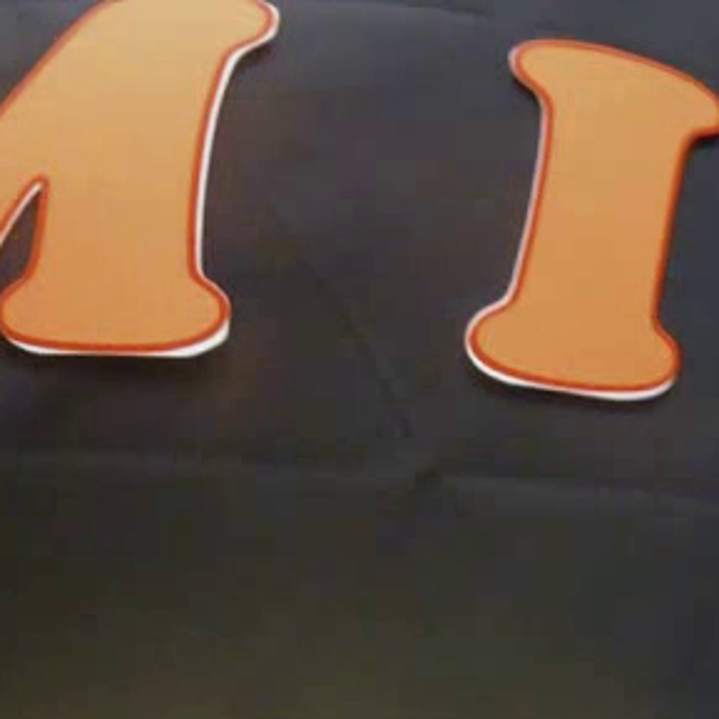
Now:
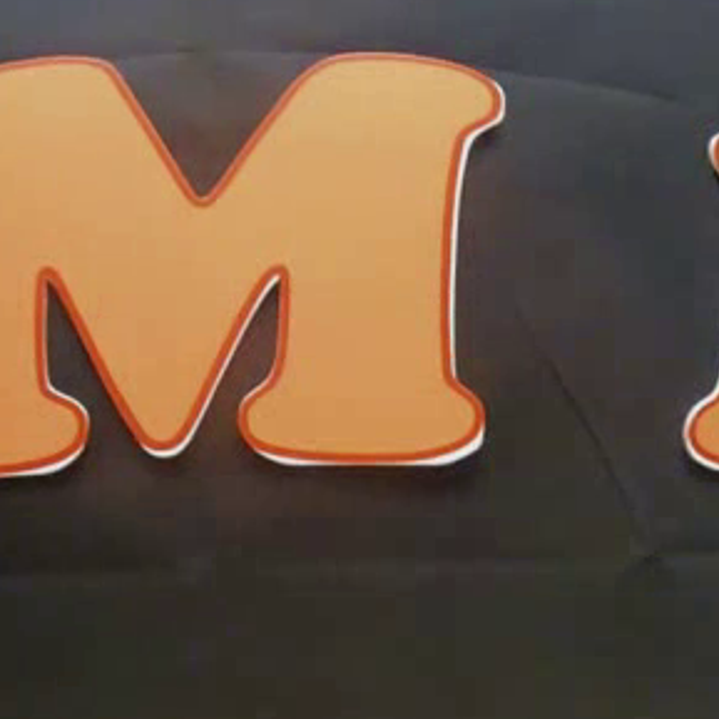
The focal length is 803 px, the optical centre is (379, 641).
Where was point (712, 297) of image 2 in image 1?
[506, 203]
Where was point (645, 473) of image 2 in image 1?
[421, 382]
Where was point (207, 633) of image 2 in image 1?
out of view
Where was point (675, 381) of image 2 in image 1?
[457, 287]
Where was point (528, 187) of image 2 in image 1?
[302, 99]
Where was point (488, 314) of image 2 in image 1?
[244, 216]
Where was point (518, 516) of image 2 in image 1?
[279, 419]
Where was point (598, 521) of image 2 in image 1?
[363, 430]
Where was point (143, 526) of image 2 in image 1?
out of view
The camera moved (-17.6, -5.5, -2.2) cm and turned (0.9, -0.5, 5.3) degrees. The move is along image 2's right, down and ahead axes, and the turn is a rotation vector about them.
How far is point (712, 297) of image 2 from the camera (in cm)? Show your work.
In image 1: (506, 203)
Lens distortion: too large to triangulate
Depth ≈ 48.1 cm
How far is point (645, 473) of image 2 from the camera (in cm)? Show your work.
In image 1: (421, 382)
Lens distortion: too large to triangulate
Depth ≈ 53.9 cm
